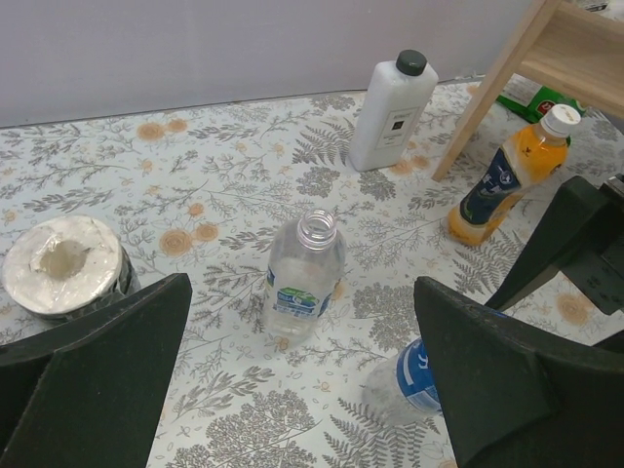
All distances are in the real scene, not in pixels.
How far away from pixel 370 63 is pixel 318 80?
0.336ft

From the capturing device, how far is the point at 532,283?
0.23 meters

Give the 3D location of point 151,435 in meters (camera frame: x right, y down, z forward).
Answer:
(-0.047, 0.060, 0.116)

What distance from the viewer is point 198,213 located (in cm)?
51.3

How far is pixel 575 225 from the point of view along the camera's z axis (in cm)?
19.6

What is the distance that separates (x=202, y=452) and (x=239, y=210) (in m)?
0.29

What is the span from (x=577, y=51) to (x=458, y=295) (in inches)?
19.78

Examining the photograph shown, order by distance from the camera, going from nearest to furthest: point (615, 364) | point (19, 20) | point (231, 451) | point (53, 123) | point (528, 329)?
point (615, 364)
point (528, 329)
point (231, 451)
point (19, 20)
point (53, 123)

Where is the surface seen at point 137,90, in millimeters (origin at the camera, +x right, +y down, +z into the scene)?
(-257, -227, 585)

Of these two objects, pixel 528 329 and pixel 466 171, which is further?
pixel 466 171

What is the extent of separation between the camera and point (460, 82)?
2.503 ft

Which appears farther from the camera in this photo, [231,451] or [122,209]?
[122,209]

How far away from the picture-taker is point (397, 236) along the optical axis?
0.54m

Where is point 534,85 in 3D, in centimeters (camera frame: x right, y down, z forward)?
(43.4, -28.7, 71.3)

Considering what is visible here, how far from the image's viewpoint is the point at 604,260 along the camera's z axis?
21.6 centimetres

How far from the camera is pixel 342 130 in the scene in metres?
0.64

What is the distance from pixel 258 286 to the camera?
1.539 ft

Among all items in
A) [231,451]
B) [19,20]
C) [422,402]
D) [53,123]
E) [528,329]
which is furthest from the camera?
[53,123]

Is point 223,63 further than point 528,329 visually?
Yes

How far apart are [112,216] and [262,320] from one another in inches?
9.53

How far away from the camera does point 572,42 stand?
466 mm

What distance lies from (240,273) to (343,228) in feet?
0.51

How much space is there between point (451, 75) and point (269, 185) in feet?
1.63
